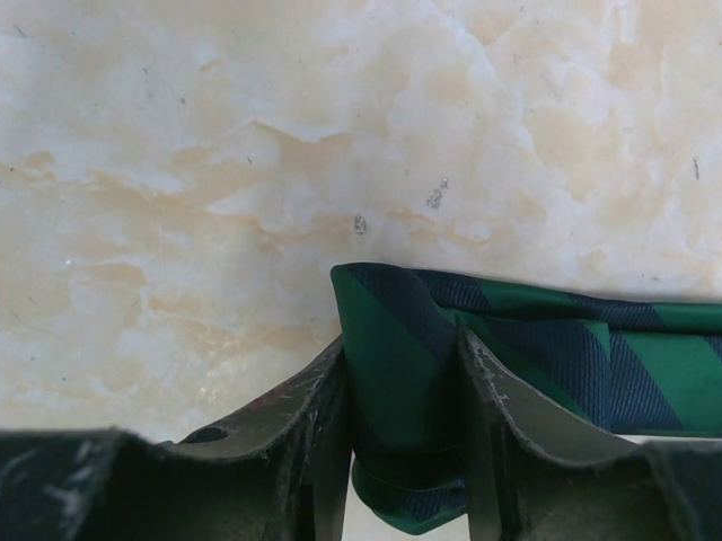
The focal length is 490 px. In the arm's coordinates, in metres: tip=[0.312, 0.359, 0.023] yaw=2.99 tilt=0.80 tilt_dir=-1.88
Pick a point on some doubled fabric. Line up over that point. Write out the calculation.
Doubled fabric: pixel (663, 369)
Spot straight below the gripper: (407, 340)
Error right in the picture: about 0.086 m
Error up in the picture: about -0.011 m
Picture right, in the arm's axes = (cos(yaw), sin(yaw)) = (cos(2.99), sin(2.99)) = (-0.989, 0.151)
Picture up, in the arm's axes = (-sin(yaw), cos(yaw)) = (-0.151, -0.989)
Move = error right * picture right + error up * picture up = 0.086 * (-0.989, 0.151) + (-0.011) * (-0.151, -0.989) = (-0.083, 0.024) m
New position = tip + move = (0.312, 0.359) + (-0.083, 0.024) = (0.229, 0.383) m
Distance to move = sqrt((-0.083)^2 + 0.024^2) = 0.086 m
Lined up to begin with (within 0.02 m)? 0.086 >= 0.02, so no
